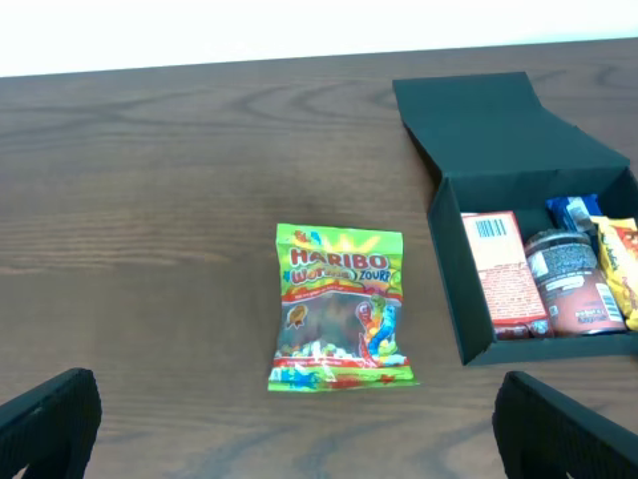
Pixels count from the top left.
What's the depth to the point at <250, 426>? -> 41.3 centimeters
What distance separates the point at <250, 237> from the camera? -> 51.6 centimeters
In this picture, how far from the camera is the point at <594, 230>? -> 45.0 centimeters
How far off is the point at <455, 160> from whoever took this picture? -> 48.7 centimeters
